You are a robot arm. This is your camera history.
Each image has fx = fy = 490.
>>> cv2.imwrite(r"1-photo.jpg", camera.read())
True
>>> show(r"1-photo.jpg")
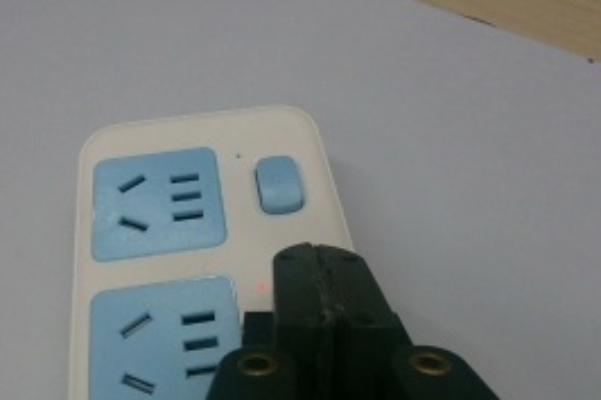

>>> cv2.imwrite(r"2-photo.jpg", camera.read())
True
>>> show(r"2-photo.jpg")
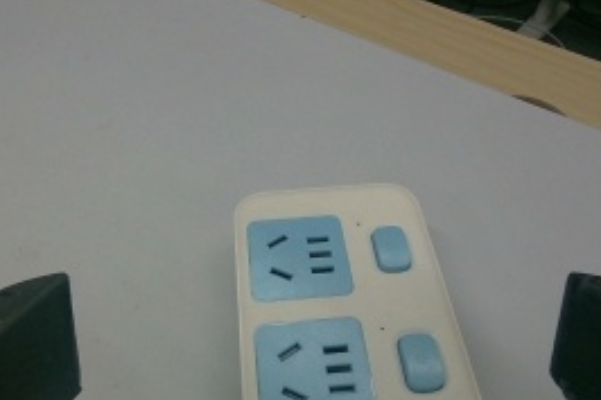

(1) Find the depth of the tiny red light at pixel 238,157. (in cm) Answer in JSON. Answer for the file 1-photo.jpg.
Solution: {"result_cm": 14.1}
